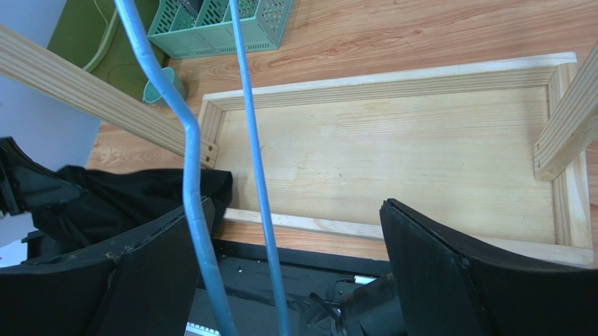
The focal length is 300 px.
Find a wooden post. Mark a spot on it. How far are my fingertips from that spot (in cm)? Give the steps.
Where the fingertips would meet: pixel (293, 201), depth ≈ 14.9 cm
Wooden post: pixel (32, 64), depth ≈ 33.0 cm
Forward = object depth - fingertip depth = 33.0 - 14.9 = 18.1 cm
Right of the fingertips ≈ -29.1 cm
Down from the fingertips ≈ -13.1 cm
Total distance = √(forward² + right² + down²) = √(18.1² + (-29.1)² + (-13.1)²) = 36.7 cm
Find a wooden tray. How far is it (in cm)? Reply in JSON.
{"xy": [418, 136], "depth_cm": 43.2}
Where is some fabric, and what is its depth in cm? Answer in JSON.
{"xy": [129, 199], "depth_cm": 46.8}
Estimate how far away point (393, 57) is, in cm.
49.8
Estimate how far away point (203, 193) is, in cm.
51.4
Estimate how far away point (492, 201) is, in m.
0.37
